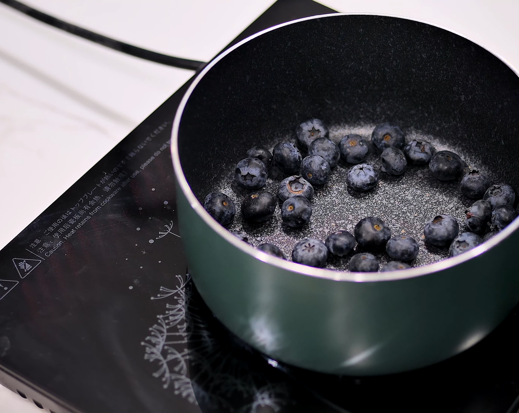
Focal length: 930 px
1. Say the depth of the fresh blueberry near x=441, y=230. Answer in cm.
About 42.0 cm.
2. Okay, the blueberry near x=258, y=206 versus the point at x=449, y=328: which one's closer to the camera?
The point at x=449, y=328.
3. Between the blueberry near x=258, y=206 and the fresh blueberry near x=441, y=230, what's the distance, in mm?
About 84 mm.
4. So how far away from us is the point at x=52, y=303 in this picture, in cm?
About 41.7 cm.
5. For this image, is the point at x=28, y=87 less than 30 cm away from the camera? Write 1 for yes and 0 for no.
0
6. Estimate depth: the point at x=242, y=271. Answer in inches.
About 13.6 in.
